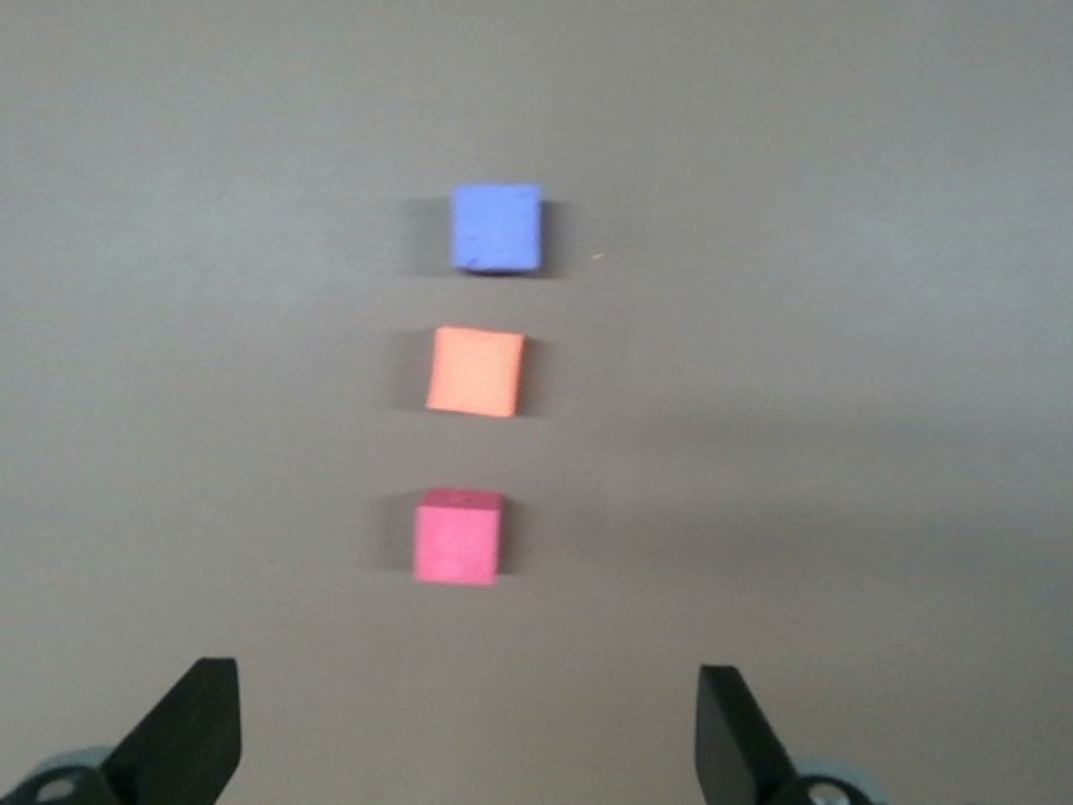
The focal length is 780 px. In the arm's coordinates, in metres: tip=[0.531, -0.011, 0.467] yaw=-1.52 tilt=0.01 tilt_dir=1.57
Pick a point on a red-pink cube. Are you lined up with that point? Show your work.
Red-pink cube: at (457, 521)
Spot straight below the gripper: (512, 440)
Offset right in the image ≈ -0.042 m
Offset up in the image ≈ -0.054 m
Image right, in the arm's axes = (cos(yaw), sin(yaw)) = (cos(-1.52), sin(-1.52)) = (0.051, -0.999)
Image up, in the arm's axes = (-sin(yaw), cos(yaw)) = (0.999, 0.051)
Move = offset right × image right + offset up × image up = -0.042 × (0.051, -0.999) + (-0.054) × (0.999, 0.051) = (-0.056, 0.039) m
Target = tip + move = (0.531, -0.011) + (-0.056, 0.039) = (0.475, 0.028) m
Length of the move = √((-0.056)² + 0.039²) = 0.068 m
Lined up (within 0.02 m)? 0.068 ≥ 0.02, so no
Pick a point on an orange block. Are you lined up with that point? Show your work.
Orange block: at (475, 361)
Spot straight below the gripper: (512, 440)
Offset right in the image ≈ -0.025 m
Offset up in the image ≈ 0.066 m
Image right, in the arm's axes = (cos(yaw), sin(yaw)) = (cos(-1.52), sin(-1.52)) = (0.051, -0.999)
Image up, in the arm's axes = (-sin(yaw), cos(yaw)) = (0.999, 0.051)
Move = offset right × image right + offset up × image up = -0.025 × (0.051, -0.999) + 0.066 × (0.999, 0.051) = (0.065, 0.028) m
Target = tip + move = (0.531, -0.011) + (0.065, 0.028) = (0.596, 0.017) m
Length of the move = √(0.065² + 0.028²) = 0.071 m
Lined up (within 0.02 m)? 0.071 ≥ 0.02, so no
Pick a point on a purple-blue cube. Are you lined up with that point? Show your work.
Purple-blue cube: at (493, 215)
Spot straight below the gripper: (512, 440)
Offset right in the image ≈ -0.008 m
Offset up in the image ≈ 0.171 m
Image right, in the arm's axes = (cos(yaw), sin(yaw)) = (cos(-1.52), sin(-1.52)) = (0.051, -0.999)
Image up, in the arm's axes = (-sin(yaw), cos(yaw)) = (0.999, 0.051)
Move = offset right × image right + offset up × image up = -0.008 × (0.051, -0.999) + 0.171 × (0.999, 0.051) = (0.170, 0.017) m
Target = tip + move = (0.531, -0.011) + (0.170, 0.017) = (0.701, 0.006) m
Length of the move = √(0.170² + 0.017²) = 0.171 m
Lined up (within 0.02 m)? 0.171 ≥ 0.02, so no
